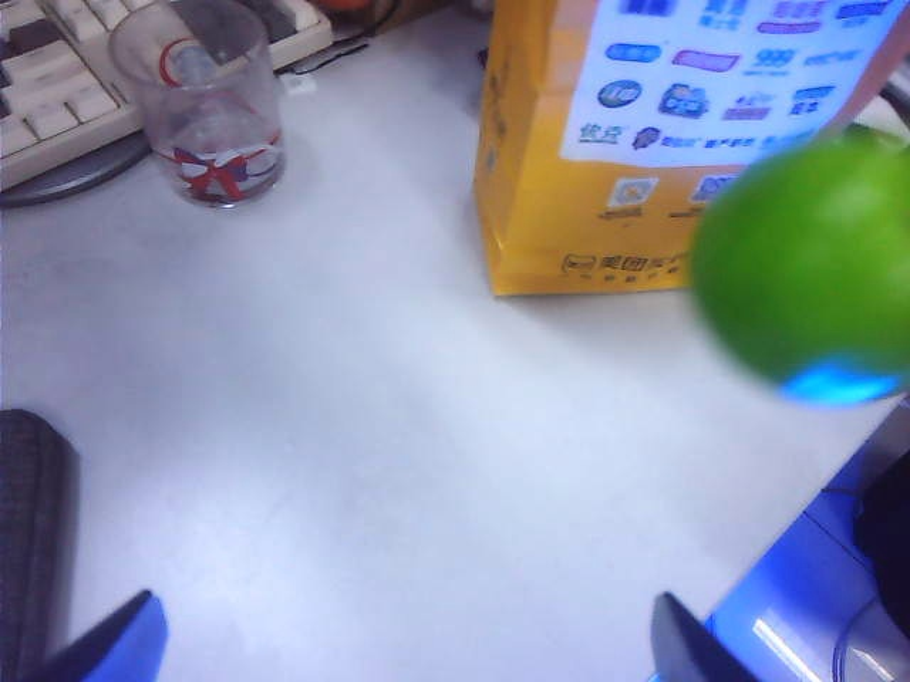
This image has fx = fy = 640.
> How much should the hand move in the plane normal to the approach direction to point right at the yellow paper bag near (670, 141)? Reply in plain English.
You'd move 9.2 cm right and 2.2 cm up.
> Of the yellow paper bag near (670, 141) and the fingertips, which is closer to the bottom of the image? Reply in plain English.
The fingertips are closer to the bottom edge than the yellow paper bag near (670, 141).
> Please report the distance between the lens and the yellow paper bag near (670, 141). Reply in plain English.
27.2 cm.
